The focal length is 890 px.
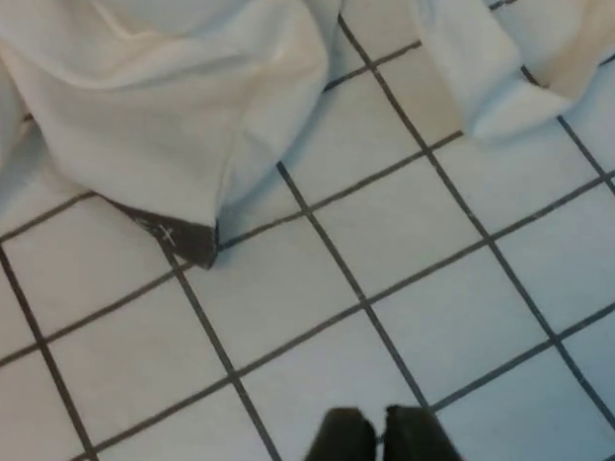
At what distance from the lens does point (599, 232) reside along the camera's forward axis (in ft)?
0.98

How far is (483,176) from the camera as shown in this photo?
1.015ft

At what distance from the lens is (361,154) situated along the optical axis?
1.030ft

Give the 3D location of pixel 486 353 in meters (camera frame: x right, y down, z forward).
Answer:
(0.057, 0.040, 0.282)

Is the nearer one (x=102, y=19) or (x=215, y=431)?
(x=215, y=431)

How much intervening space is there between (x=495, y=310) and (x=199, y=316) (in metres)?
0.10

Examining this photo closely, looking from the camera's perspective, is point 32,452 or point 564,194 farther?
point 564,194

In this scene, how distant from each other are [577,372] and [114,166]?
162mm

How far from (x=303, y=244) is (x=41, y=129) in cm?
9.3

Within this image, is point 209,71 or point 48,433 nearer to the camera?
point 48,433

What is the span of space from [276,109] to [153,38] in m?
0.05

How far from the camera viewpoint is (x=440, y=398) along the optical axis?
277 mm

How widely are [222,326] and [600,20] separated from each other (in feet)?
0.59

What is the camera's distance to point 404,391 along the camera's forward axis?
0.912 feet

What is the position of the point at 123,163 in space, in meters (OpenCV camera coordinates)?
(-0.058, -0.021, 0.289)

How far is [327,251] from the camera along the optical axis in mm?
299

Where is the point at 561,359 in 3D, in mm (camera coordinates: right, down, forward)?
(81, 41, 280)

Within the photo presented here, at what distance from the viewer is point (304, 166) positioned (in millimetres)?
313

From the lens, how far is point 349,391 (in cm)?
27.9

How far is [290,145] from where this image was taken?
31.6 cm

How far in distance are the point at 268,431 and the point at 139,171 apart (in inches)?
3.61
